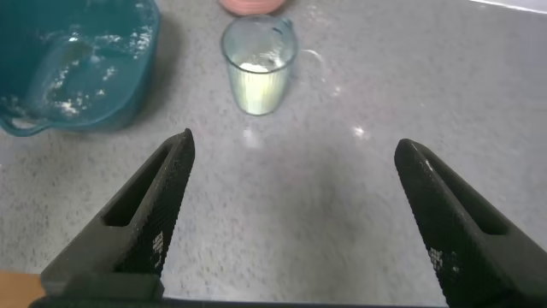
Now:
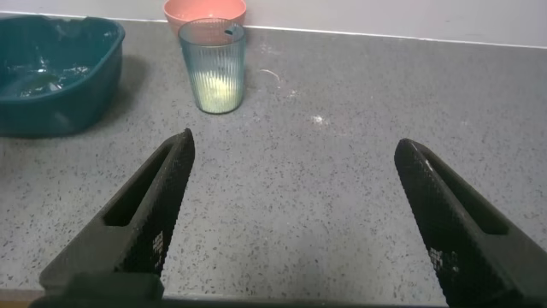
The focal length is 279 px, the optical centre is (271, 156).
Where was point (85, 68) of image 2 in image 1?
[117, 37]
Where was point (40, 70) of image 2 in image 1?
[72, 39]
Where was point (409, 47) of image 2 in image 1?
[490, 22]
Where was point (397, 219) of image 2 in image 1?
[409, 260]
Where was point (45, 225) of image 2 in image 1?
hidden
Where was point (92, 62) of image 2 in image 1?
[125, 31]
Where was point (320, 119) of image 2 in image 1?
[360, 131]
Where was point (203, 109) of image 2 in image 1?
[241, 108]
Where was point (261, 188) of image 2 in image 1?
[292, 213]
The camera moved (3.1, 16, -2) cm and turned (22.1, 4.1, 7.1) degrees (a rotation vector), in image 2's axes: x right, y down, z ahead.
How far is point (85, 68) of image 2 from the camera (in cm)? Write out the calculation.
Same point in image 1: (117, 37)
Lens distortion: small
Corrected for the turn = (117, 37) rotated by (-22.1, -4.1, -7.1) degrees = (95, 169)
Parallax in y = 169 − 68 = 101 px
Pixels from centre = 169 − 156 = 13 px
Depth = (focal length × move down − pixels from centre × move ahead) ÷ parallax = (279 × 16 − 13 × (-2)) ÷ 101 = (4464 − (-26)) ÷ 101 = 4490 ÷ 101 = 44.5 cm
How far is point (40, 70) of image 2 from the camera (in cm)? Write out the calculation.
Same point in image 1: (72, 39)
Lens distortion: small
Corrected for the turn = (72, 39) rotated by (-22.1, -4.1, -7.1) degrees = (48, 175)
Parallax in y = 175 − 70 = 105 px
Pixels from centre = 175 − 156 = 19 px
Depth = (focal length × move down − pixels from centre × move ahead) ÷ parallax = (279 × 16 − 19 × (-2)) ÷ 105 = (4464 − (-38)) ÷ 105 = 4502 ÷ 105 = 42.9 cm
